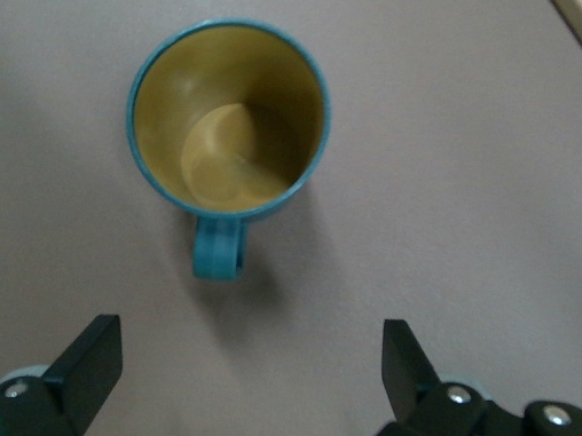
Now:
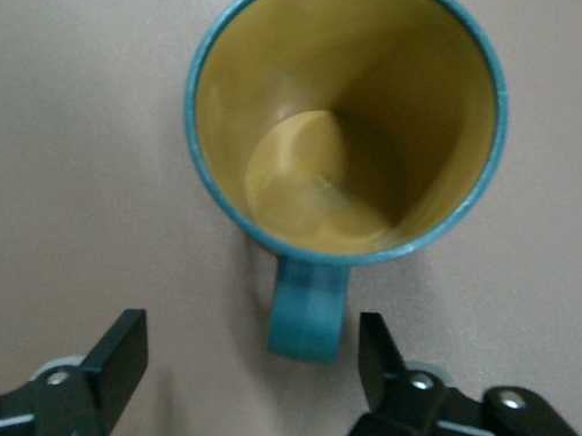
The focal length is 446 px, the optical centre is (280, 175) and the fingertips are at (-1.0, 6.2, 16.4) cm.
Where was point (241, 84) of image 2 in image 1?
[167, 97]
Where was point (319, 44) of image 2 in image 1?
[221, 64]
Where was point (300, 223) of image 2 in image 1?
[225, 191]
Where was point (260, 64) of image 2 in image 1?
[181, 84]
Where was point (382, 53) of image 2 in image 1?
[265, 68]
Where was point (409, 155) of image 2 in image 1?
[301, 133]
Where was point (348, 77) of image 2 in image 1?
[249, 81]
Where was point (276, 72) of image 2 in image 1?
[194, 85]
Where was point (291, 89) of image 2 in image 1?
[209, 92]
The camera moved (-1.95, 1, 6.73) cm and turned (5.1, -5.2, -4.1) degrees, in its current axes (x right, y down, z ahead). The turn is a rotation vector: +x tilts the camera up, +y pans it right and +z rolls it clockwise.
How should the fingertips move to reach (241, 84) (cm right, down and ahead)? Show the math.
In image 1: (167, 97)
Lens distortion: small
Corrected for the turn = (167, 97) rotated by (-5.1, 5.2, 4.1) degrees = (215, 132)
Disparity in y = 132 - 84 = 48 px
Pixels from centre = 132 - 175 = -43 px
Depth = (focal length * move down - pixels from centre * move ahead) / disparity = (446 * 1 - (-43) * 6.73) / 48 = (446 - (-289.39)) / 48 = 735.39 / 48 = 15.3 cm
Right of the camera = (x - centre x) * depth / focal length = (241 - 280) * 15.3 / 446 = -1.3 cm
Down from the camera = (y - centre y) * depth / focal length = (84 - 175) * 15.3 / 446 = -3.1 cm
Offset = (right, down, depth) - fingertips = (-1.3, -3.1, 15.3) - (-1.0, 6.2, 16.4) = (-0.3, -9.3, -1.1) cm
Would the fingertips close on that exact spot? no
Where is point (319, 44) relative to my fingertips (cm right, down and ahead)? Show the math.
In image 1: (221, 64)
Lens distortion: small
Corrected for the turn = (221, 64) rotated by (-5.1, 5.2, 4.1) degrees = (269, 104)
Disparity in y = 104 - 44 = 60 px
Pixels from centre = 104 - 175 = -71 px
Depth = (focal length * move down - pixels from centre * move ahead) / disparity = (446 * 1 - (-71) * 6.73) / 60 = (446 - (-477.83)) / 60 = 923.83 / 60 = 15.4 cm
Right of the camera = (x - centre x) * depth / focal length = (319 - 280) * 15.4 / 446 = 1.3 cm
Down from the camera = (y - centre y) * depth / focal length = (44 - 175) * 15.4 / 446 = -4.5 cm
Offset = (right, down, depth) - fingertips = (1.3, -4.5, 15.4) - (-1.0, 6.2, 16.4) = (2.3, -10.7, -1.0) cm
Would the fingertips close on that exact spot? no
